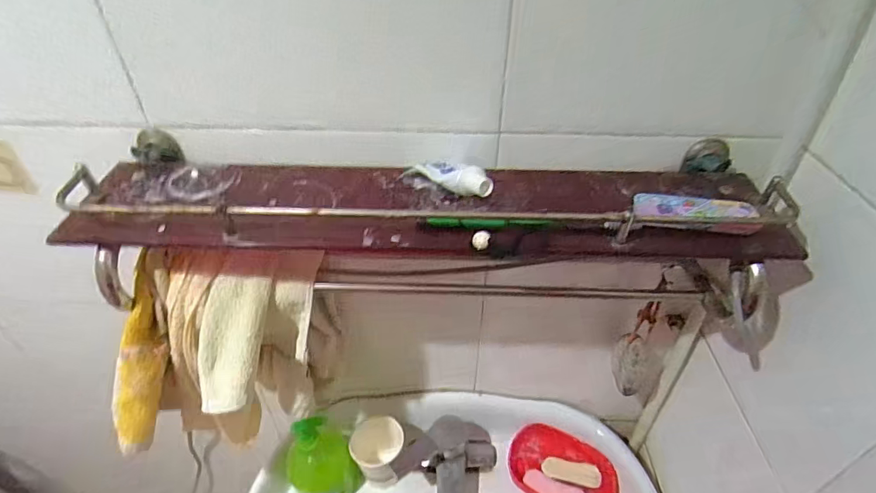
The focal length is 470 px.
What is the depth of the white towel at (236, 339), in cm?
45.2
